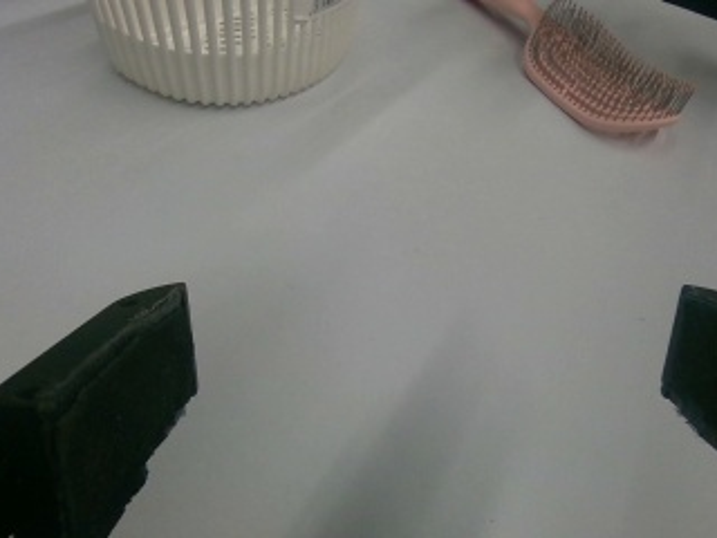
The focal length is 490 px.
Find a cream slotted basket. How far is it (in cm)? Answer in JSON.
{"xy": [209, 50], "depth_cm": 23.1}
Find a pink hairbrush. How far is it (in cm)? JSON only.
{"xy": [615, 95], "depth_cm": 32.5}
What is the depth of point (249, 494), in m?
0.147
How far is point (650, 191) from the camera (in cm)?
27.9
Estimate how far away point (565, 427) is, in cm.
17.8
